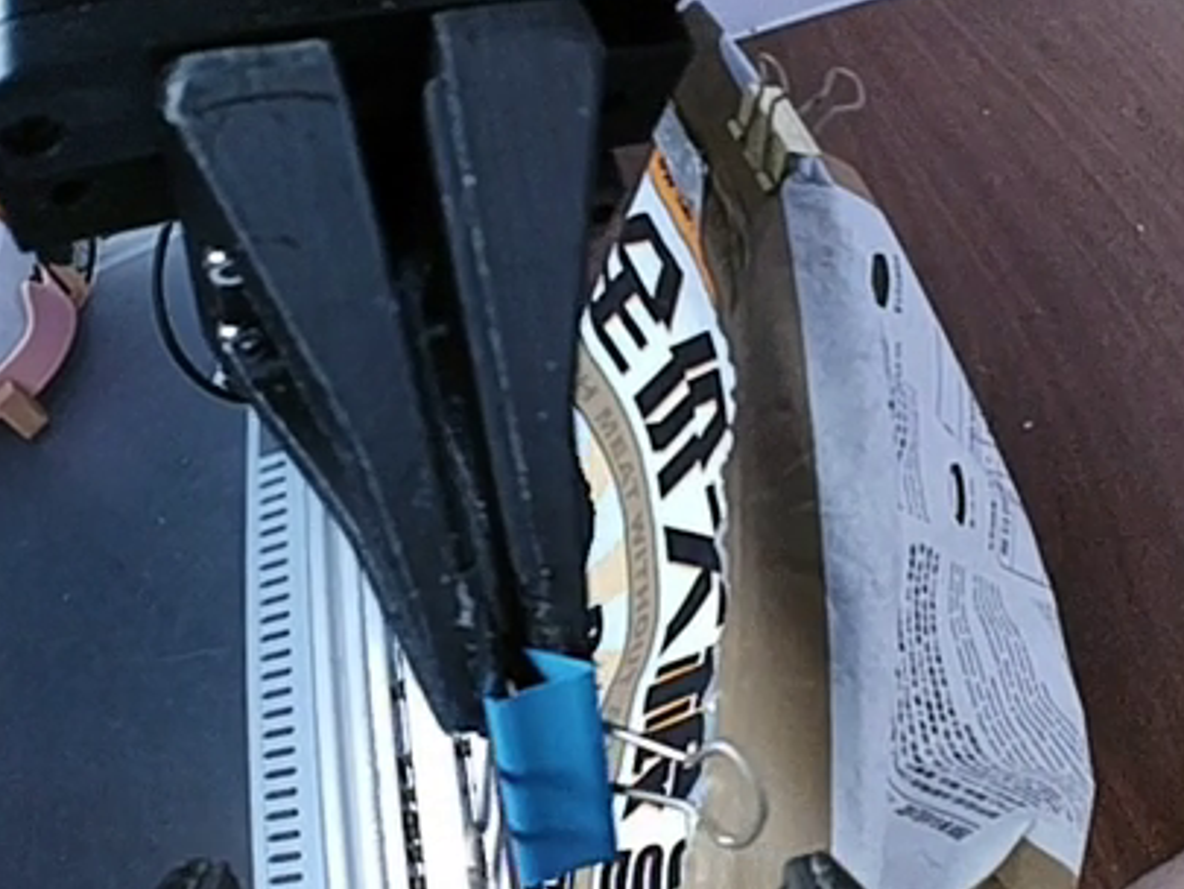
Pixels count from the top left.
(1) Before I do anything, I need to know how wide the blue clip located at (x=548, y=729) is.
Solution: around 0.011 m
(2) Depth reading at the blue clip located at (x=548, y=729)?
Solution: around 0.099 m
